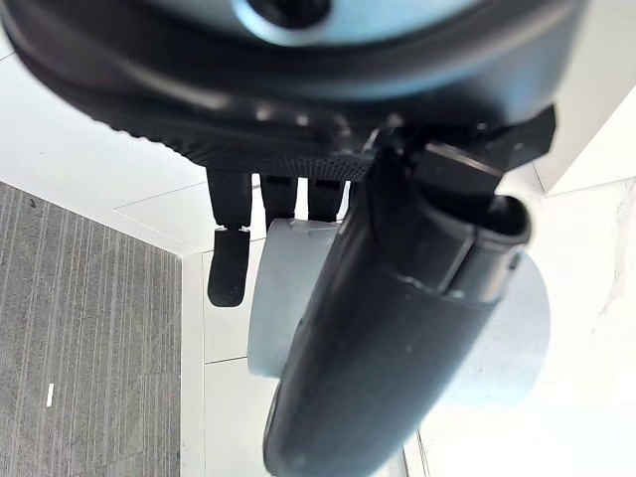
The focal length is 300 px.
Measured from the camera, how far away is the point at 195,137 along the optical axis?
0.06 meters

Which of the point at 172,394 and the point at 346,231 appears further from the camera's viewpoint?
the point at 172,394

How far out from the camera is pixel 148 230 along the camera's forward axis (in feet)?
3.21

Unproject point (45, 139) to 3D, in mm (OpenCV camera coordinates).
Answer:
(-551, -213, 569)

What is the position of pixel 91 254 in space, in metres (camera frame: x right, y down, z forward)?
(-0.679, 0.013, 0.846)

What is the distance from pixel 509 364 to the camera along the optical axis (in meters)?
0.09

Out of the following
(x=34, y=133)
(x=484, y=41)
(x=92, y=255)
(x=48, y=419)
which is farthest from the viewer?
(x=92, y=255)

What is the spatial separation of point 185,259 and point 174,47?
1307 millimetres

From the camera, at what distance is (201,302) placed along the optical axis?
1.14 meters

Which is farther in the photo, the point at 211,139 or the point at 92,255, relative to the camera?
the point at 92,255

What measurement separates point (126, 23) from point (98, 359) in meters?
1.01

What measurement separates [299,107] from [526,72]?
1.37 inches

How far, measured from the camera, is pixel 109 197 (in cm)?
77.8

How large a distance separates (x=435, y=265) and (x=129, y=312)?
110.1 centimetres

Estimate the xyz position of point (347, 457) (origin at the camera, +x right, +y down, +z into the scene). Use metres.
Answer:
(0.003, 0.046, 0.067)

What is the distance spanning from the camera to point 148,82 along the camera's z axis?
49 mm

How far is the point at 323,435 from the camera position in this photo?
0.07 metres

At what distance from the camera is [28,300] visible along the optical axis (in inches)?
26.35

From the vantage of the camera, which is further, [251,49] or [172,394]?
[172,394]

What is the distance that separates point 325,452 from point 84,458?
38.03 inches

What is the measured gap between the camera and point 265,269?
4.08 inches

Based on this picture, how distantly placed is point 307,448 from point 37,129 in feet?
2.51

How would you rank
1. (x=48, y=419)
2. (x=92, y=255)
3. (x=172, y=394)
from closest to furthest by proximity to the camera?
(x=48, y=419) → (x=92, y=255) → (x=172, y=394)
